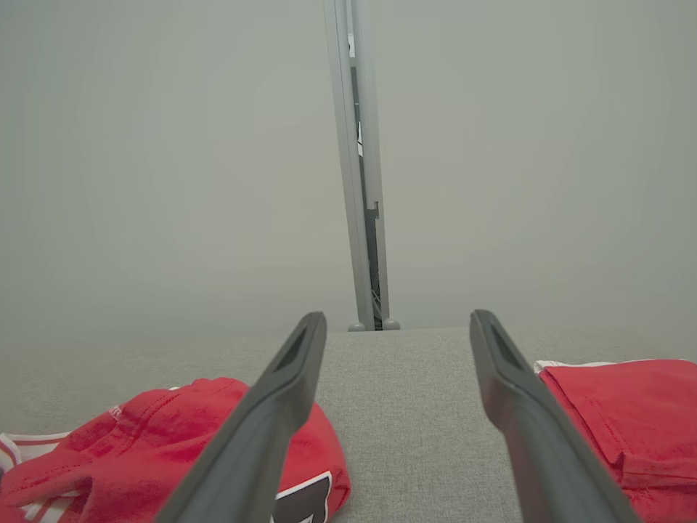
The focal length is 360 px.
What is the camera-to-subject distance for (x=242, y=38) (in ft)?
2.15

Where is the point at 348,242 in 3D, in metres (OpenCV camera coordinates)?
(-0.001, -0.039, 0.741)

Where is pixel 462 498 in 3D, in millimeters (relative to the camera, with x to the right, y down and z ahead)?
(74, 156, 217)

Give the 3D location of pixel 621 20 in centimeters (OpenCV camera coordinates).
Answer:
(46.1, -41.2, 57.3)

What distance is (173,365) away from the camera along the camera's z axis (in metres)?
0.44

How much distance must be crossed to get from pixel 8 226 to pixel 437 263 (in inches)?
34.41

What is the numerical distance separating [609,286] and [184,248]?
89.2 cm

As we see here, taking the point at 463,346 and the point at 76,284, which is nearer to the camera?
the point at 463,346

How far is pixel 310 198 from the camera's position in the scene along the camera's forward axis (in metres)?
0.72

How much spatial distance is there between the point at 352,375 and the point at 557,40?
0.65m

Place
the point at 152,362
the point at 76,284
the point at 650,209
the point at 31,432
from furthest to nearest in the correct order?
1. the point at 76,284
2. the point at 650,209
3. the point at 152,362
4. the point at 31,432

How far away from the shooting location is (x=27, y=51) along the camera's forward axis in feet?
2.27

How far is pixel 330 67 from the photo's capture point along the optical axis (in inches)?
25.83

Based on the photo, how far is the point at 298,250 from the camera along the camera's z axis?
0.75 metres

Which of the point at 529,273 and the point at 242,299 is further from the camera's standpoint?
the point at 242,299

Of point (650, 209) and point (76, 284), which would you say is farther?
point (76, 284)

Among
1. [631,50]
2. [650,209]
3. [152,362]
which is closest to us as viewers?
[152,362]

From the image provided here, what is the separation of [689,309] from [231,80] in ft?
3.40

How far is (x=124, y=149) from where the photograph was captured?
0.73 m

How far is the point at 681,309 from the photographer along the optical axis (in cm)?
69.0

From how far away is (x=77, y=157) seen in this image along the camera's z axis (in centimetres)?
74.0

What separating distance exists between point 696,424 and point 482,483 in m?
0.15

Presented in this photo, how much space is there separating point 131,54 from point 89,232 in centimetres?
34.9
